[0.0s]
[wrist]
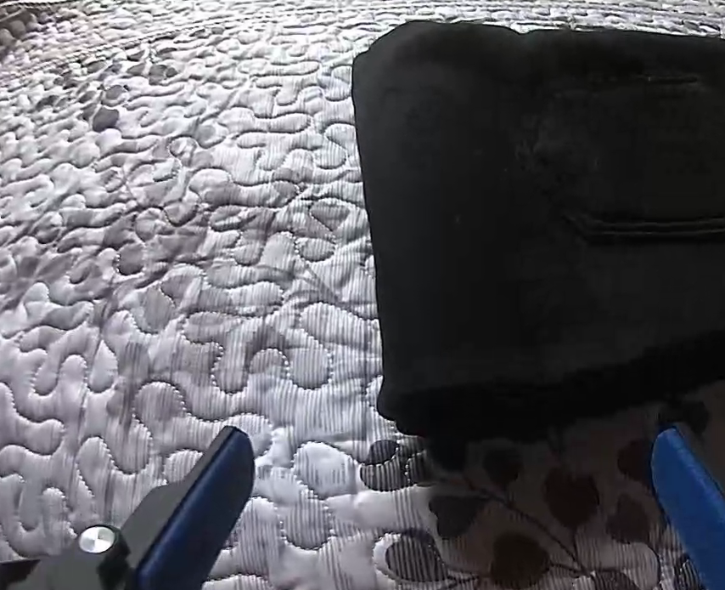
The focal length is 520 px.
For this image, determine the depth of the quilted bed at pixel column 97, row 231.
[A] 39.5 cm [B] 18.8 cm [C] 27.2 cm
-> C
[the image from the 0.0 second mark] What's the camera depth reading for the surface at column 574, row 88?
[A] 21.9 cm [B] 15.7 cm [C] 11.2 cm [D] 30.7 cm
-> A
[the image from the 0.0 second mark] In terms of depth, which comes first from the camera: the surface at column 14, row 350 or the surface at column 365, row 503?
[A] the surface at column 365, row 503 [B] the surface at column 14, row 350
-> A
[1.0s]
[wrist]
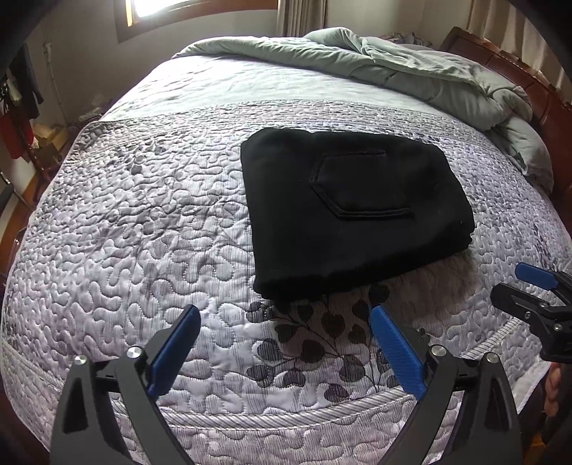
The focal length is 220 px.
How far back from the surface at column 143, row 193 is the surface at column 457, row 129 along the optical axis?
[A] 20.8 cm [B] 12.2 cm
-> A
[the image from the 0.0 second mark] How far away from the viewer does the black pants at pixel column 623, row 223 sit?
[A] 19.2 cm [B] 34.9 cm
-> A
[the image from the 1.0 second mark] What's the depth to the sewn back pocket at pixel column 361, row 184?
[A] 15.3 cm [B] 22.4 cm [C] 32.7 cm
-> B
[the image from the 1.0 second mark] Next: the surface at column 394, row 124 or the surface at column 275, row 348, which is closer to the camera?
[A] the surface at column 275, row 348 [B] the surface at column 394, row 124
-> A
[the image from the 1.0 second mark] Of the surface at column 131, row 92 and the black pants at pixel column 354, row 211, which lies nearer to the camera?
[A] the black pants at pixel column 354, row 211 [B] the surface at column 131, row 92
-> A
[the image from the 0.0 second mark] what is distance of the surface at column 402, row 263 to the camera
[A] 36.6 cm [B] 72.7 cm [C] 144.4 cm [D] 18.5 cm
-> D
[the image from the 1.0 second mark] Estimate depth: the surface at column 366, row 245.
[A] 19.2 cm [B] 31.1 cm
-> A
